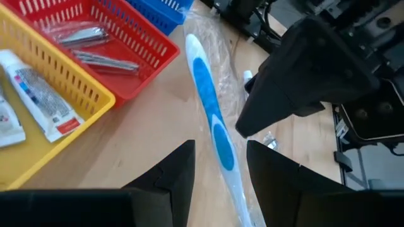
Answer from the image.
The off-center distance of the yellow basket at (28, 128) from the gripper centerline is 18 centimeters to the left.
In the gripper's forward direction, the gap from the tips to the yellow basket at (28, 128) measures 8 centimeters.
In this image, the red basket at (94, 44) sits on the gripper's left.
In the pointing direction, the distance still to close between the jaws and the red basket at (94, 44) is 19 centimeters.
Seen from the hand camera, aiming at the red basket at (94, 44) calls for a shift up.
